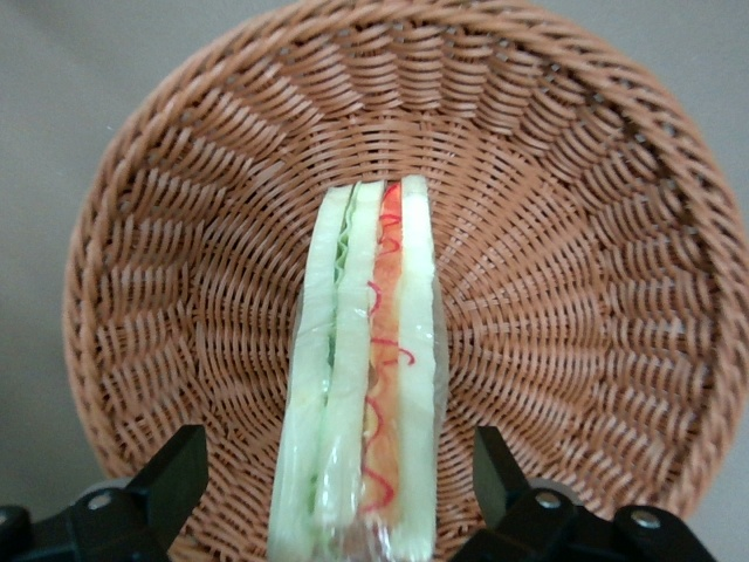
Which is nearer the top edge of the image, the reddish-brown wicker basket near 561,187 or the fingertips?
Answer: The reddish-brown wicker basket near 561,187 is nearer the top of the image than the fingertips.
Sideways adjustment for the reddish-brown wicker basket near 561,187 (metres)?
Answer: 0.101 metres right, approximately.
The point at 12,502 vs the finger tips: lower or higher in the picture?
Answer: In the picture, the point at 12,502 appears lower than the finger tips.
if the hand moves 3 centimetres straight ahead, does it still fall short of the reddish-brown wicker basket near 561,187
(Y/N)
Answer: Y
